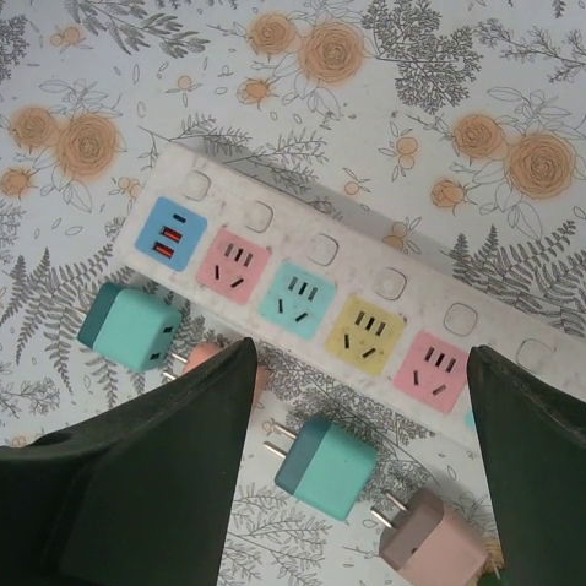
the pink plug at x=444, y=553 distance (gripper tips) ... 16.3 cm.
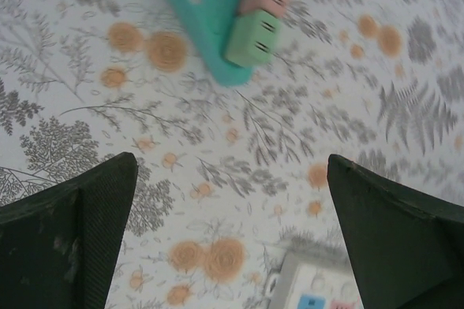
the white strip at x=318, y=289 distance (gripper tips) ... 26.0 cm.
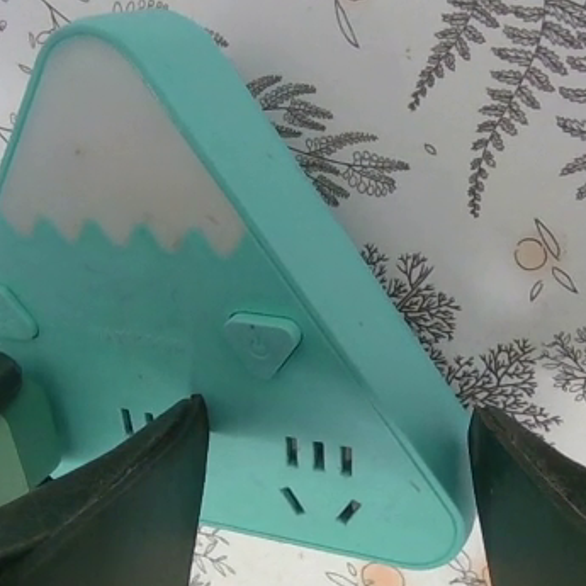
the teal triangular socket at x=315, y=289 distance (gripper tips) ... 3.2 cm.
